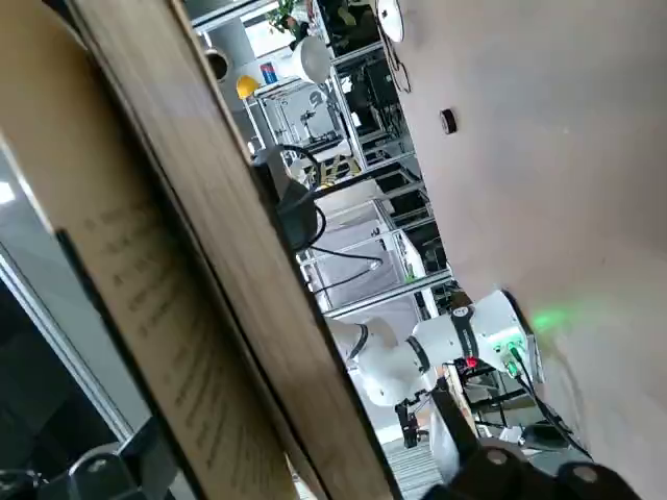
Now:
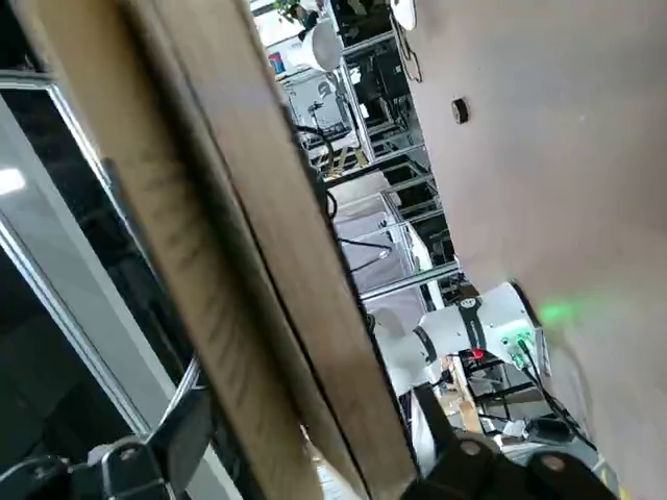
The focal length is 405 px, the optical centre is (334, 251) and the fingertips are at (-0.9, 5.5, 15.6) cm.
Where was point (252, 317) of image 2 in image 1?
[221, 339]
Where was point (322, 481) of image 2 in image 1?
[300, 497]
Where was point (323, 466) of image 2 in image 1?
[299, 482]
